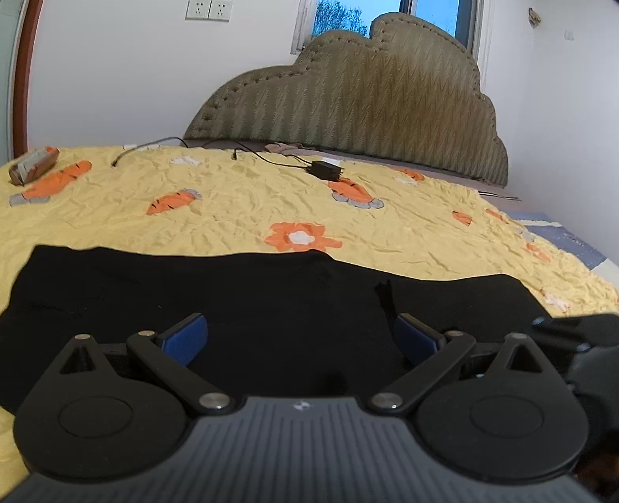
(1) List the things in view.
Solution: In view are a bed with a patterned yellow cover, a padded headboard, a black cloth, a small black box with a cable, a brownish item at the left of the bed, wall sockets, a window and parts of the gripper.
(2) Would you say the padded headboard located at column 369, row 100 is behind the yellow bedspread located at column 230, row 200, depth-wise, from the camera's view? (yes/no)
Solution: yes
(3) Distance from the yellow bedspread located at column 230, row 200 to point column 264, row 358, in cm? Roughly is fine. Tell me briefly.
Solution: Around 31 cm, point to point.
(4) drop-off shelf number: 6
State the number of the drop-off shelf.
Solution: The drop-off shelf is number 6.
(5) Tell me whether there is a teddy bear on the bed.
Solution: No, there is no teddy bear on the bed.
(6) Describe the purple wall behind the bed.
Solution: The wall behind the bed is actually plain white, not purple.
